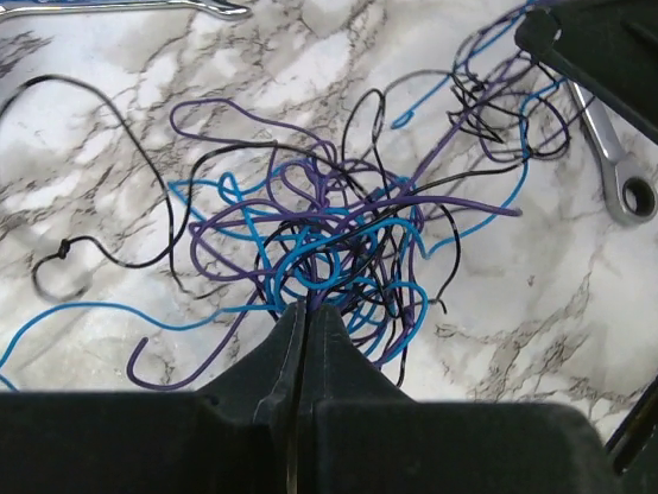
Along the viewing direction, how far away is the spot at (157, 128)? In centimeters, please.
25
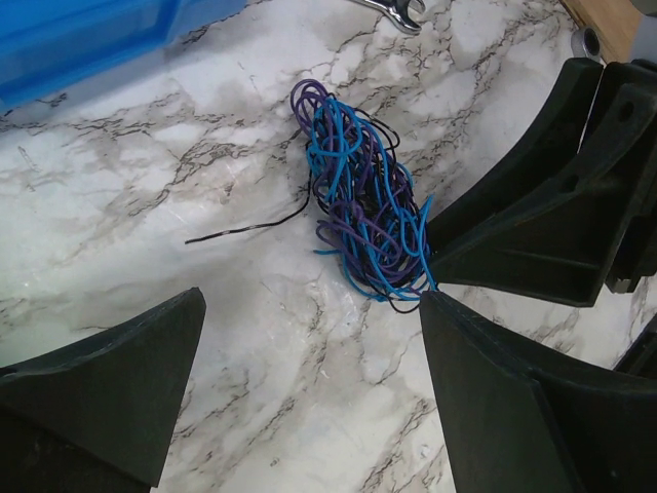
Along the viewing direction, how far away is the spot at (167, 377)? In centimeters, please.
11
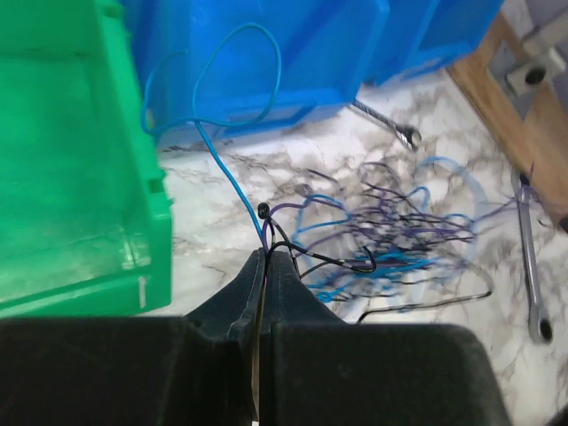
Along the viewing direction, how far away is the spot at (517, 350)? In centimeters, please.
40
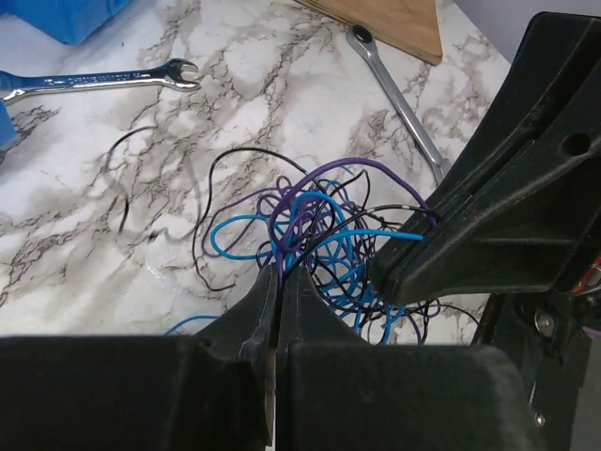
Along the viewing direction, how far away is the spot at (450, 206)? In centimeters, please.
14
